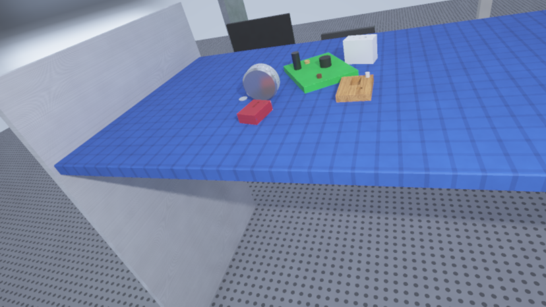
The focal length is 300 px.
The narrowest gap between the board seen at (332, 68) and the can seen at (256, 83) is 2.0 in.
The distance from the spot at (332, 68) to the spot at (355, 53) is 3.1 in.
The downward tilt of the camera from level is 34°.
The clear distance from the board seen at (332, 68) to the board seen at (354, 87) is 0.4 in.
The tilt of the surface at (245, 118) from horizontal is 90°.
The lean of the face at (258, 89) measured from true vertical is 0°.
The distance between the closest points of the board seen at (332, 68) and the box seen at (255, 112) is 3.7 in.
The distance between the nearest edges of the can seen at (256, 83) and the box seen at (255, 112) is 1.2 in.
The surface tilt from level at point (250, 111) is 1°.
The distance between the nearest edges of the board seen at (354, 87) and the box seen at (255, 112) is 5.6 in.
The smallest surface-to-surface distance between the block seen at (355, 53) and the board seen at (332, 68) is 0.5 in.
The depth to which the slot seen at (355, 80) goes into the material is 0.5 in.
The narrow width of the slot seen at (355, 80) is 0.9 in.
